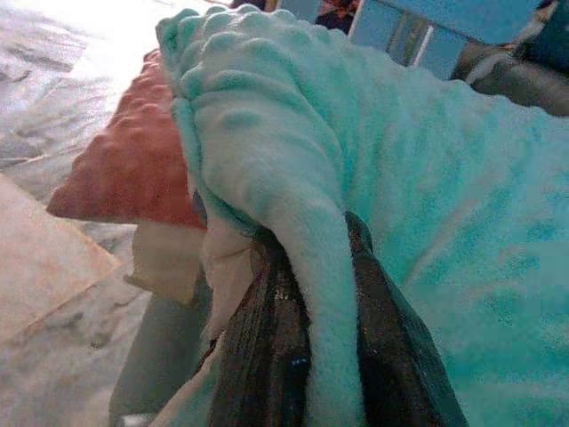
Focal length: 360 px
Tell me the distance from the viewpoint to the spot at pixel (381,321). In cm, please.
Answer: It's 6.0 cm away.
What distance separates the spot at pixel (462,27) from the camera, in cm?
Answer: I'd estimate 43.4 cm.
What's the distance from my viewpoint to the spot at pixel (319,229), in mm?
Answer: Roughly 64 mm.
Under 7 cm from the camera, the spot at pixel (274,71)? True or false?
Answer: false
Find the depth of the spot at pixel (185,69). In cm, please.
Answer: 13.8 cm or so.
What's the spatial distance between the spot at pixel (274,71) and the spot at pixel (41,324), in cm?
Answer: Somewhere around 54.3 cm.
